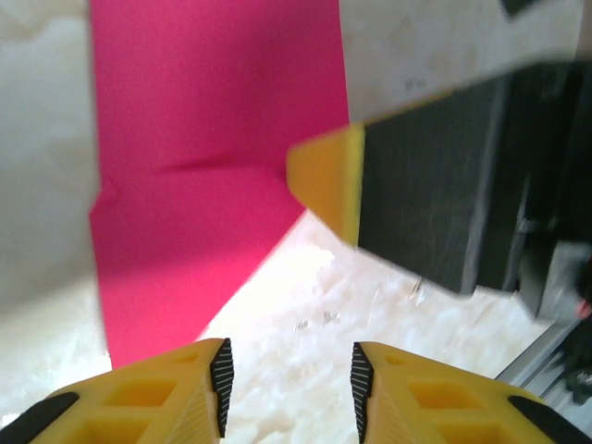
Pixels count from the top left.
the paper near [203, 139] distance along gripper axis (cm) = 6.9
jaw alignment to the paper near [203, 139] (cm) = left: 3.4; up: 4.1
